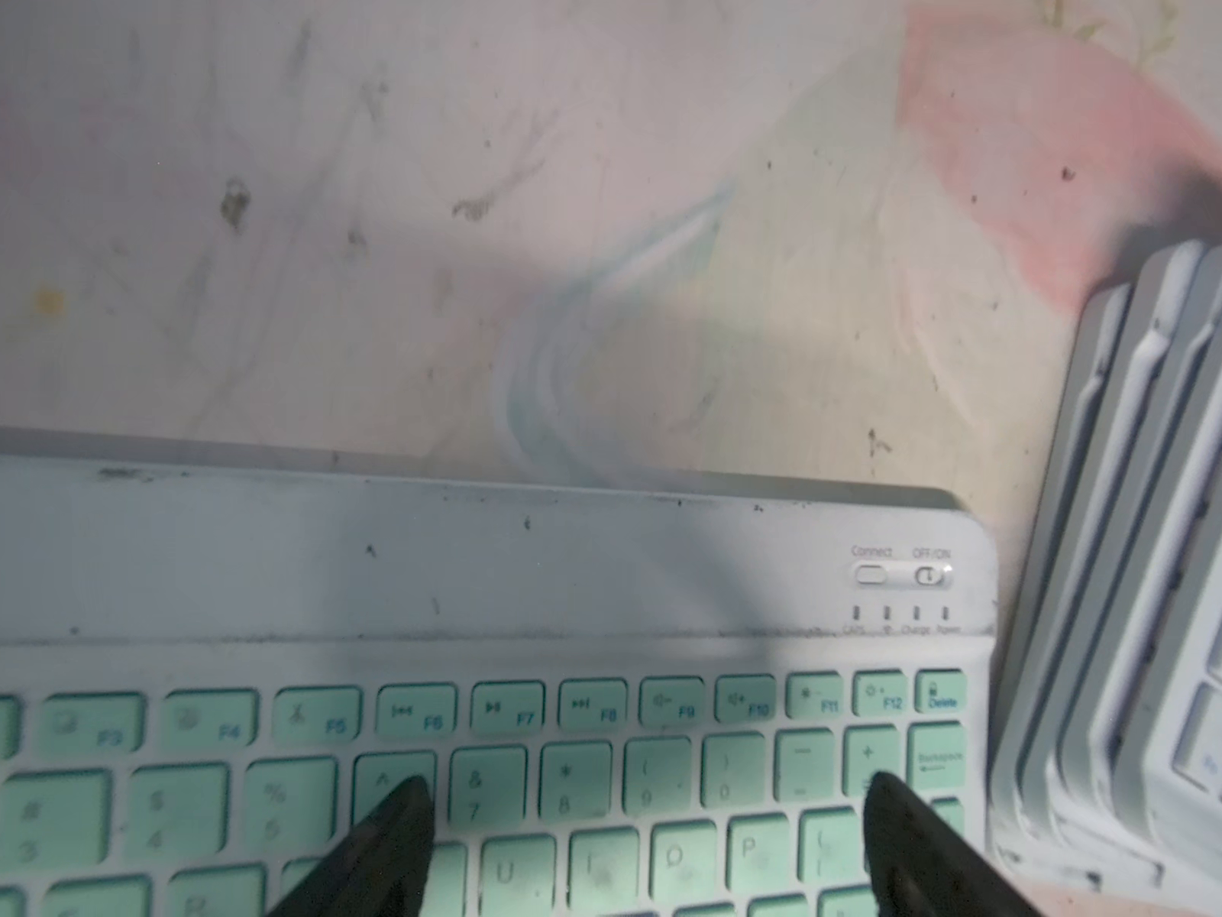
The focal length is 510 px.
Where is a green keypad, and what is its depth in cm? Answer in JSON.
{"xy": [286, 788], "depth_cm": 8.7}
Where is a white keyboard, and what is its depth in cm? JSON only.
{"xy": [647, 676], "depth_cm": 10.1}
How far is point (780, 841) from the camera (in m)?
0.104
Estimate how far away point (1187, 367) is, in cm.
12.2
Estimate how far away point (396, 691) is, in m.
0.091
